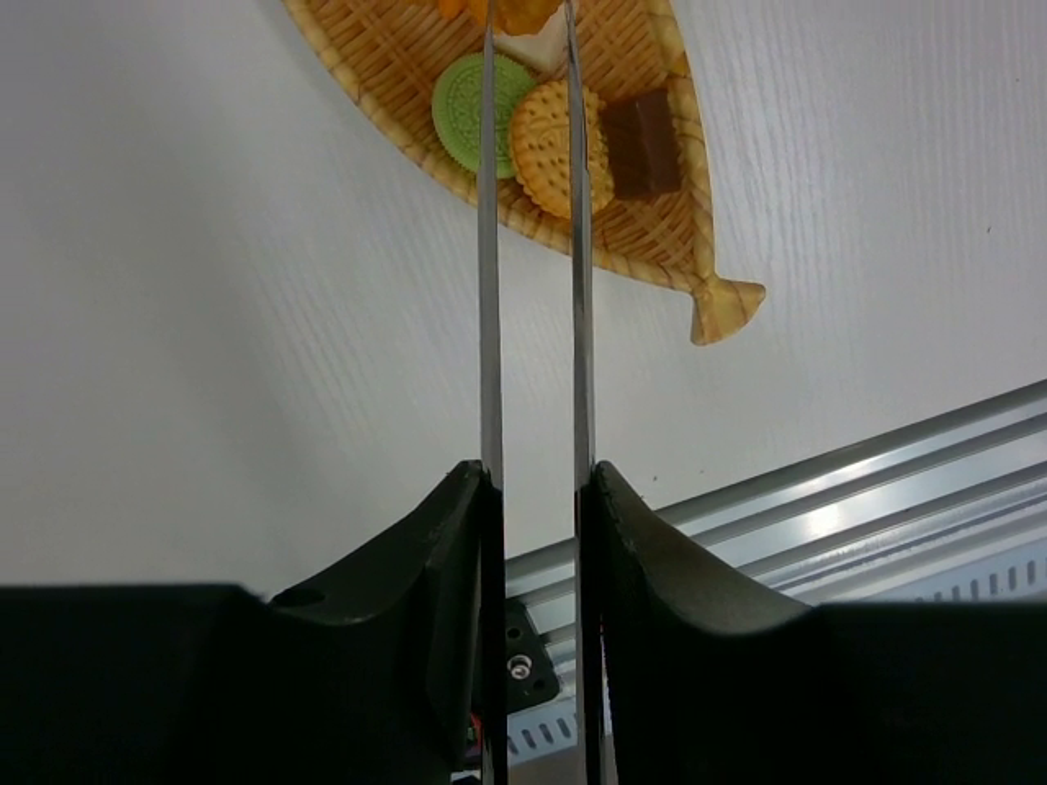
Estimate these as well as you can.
[request] What's the grasp width for the brown square in millimetres?
[reply] 23 mm.
[request] How distant is the yellow biscuit near (540,148) from the brown square near (643,144) in millimetres?
[reply] 38 mm.
[request] What would the brown square measure tip to tip in millimetres?
[reply] 35 mm.
[request] Depth to the brown square, please. Report lengths in millimetres.
[reply] 229 mm.
